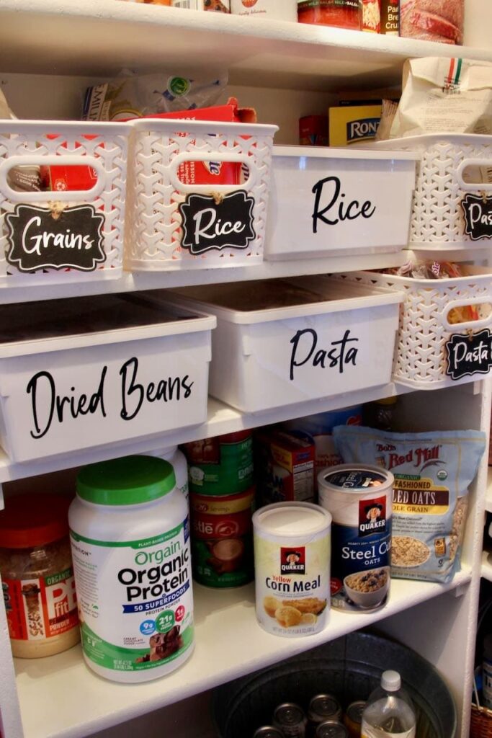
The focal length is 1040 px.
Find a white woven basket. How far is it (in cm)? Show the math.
Location: (173, 192)
Edge pixels: (132, 268), (241, 123)
Apparent size = √((241 − 132)² + (268 − 123)²) = 181 px
Actual size ≈ 20.1 cm
Distance = focal length × actual size / apparent size = 1040 × 20.1 / 181 = 115.5 cm
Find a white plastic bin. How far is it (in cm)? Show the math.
Location: (295, 339)
Edge pixels: (213, 341), (395, 336)
Apparent size = √((395 − 213)² + (341 − 336)²) = 182 px
Actual size ≈ 23.1 cm
Distance = focal length × actual size / apparent size = 1040 × 23.1 / 182 = 132.0 cm
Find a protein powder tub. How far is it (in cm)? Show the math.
Location: (132, 569)
Edge pixels: (124, 458), (140, 679)
Apparent size = √((140 − 124)² + (679 − 458)²) = 222 px
Actual size ≈ 27.6 cm
Distance = focal length × actual size / apparent size = 1040 × 27.6 / 222 = 129.3 cm
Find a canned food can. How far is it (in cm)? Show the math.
Location: (359, 534)
Edge pixels: (355, 463), (362, 610)
Apparent size = √((362 − 355)² + (610 − 463)²) = 147 px
Actual size ≈ 20.2 cm
Distance = focal length × actual size / apparent size = 1040 × 20.2 / 147 = 142.9 cm
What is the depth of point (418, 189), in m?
1.350
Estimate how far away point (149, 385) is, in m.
1.205
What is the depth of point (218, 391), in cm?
134.0
